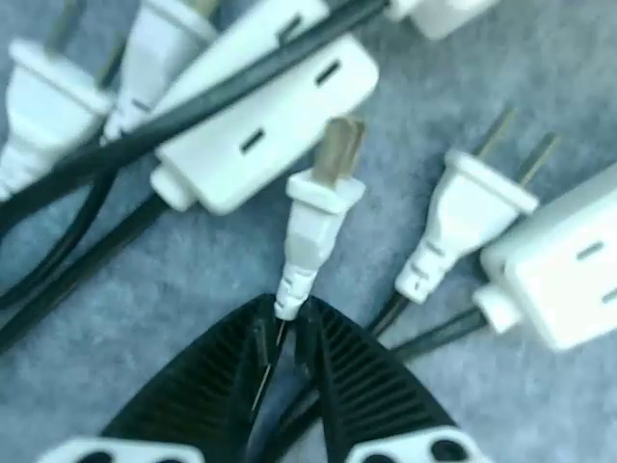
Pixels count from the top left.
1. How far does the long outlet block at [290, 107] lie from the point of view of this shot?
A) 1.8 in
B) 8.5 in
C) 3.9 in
C
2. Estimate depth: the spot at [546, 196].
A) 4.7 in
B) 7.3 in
A
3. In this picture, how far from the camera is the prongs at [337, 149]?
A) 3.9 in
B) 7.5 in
A
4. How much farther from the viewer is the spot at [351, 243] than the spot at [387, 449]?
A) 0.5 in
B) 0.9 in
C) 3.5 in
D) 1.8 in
D
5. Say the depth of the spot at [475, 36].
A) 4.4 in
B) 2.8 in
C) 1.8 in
A
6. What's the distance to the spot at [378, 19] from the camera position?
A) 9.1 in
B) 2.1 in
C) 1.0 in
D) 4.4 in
D
